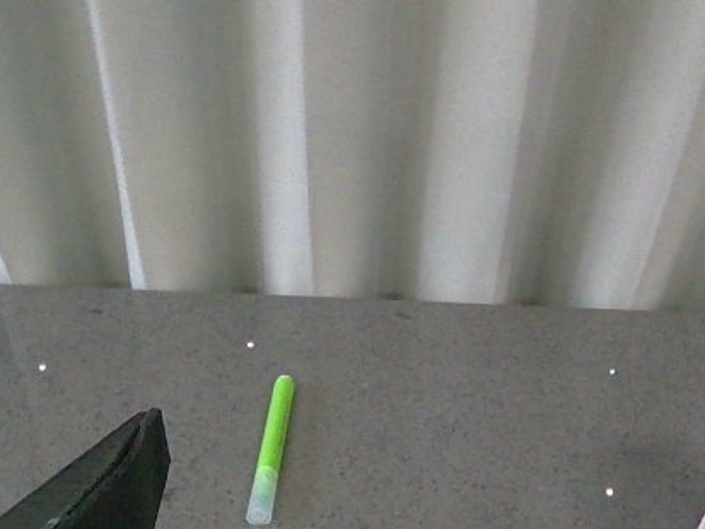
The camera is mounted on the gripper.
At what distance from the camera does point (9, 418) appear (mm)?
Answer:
505
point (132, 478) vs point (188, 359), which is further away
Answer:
point (188, 359)
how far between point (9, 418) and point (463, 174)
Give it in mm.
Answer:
409
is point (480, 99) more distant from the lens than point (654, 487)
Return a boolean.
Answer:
true
